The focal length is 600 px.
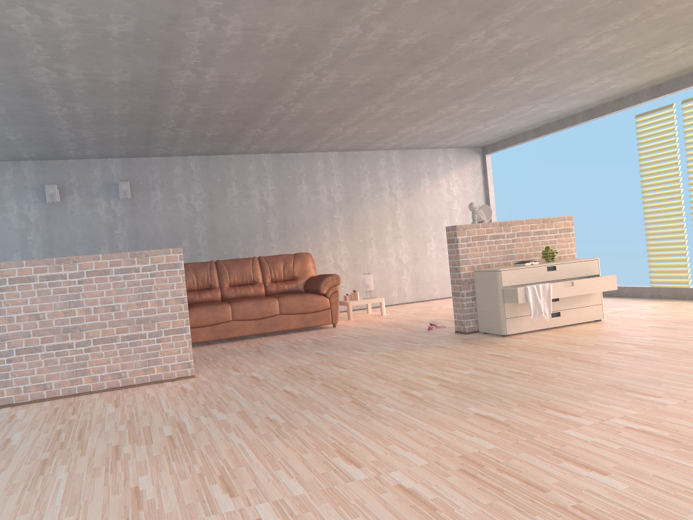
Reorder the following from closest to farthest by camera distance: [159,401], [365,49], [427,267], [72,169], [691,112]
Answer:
[159,401]
[365,49]
[691,112]
[72,169]
[427,267]

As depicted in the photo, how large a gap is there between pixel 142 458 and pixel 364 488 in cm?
121

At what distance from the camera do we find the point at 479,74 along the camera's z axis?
573 cm

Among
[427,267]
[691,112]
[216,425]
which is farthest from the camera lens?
[427,267]

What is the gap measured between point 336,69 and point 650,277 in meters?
4.67

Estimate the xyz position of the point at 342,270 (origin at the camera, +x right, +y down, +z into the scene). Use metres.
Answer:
(-0.06, 0.16, 9.24)

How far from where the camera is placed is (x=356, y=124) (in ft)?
24.4

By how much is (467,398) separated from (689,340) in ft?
6.99

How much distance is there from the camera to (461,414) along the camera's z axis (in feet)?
10.1

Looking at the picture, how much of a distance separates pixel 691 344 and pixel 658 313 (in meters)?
1.77

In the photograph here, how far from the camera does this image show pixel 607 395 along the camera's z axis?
125 inches

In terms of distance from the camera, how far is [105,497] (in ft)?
7.83

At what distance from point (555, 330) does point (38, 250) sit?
20.9 feet

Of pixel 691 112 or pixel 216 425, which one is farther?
pixel 691 112

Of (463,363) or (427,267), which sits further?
(427,267)

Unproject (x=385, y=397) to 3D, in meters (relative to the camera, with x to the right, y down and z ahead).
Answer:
(0.23, 0.82, 3.60)

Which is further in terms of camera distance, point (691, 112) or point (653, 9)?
point (691, 112)

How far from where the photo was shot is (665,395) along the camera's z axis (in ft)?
10.1

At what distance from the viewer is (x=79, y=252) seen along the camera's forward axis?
7.93 meters

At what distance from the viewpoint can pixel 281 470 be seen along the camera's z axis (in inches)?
98.6

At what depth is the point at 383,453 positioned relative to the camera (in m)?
2.59

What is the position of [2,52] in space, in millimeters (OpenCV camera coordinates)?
(-2349, -1416, 4097)

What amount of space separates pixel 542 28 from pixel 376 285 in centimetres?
538
